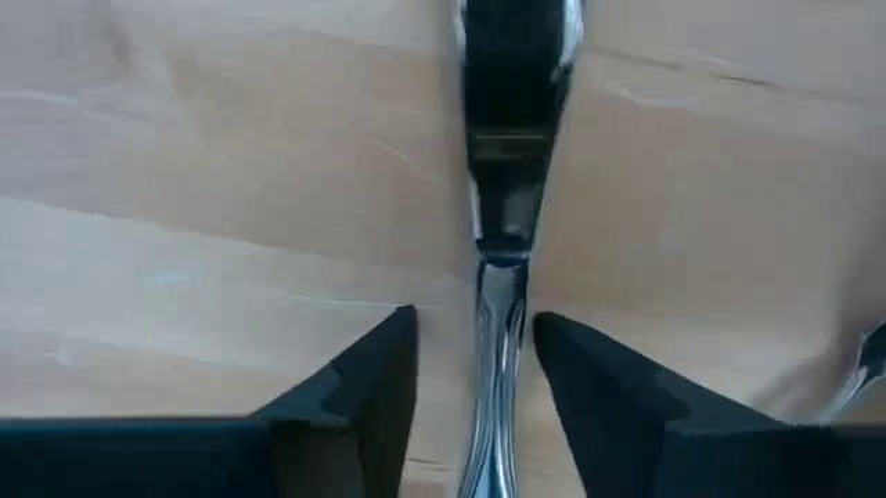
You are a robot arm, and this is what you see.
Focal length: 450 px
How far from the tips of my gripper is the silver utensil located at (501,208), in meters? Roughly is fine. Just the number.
0.04
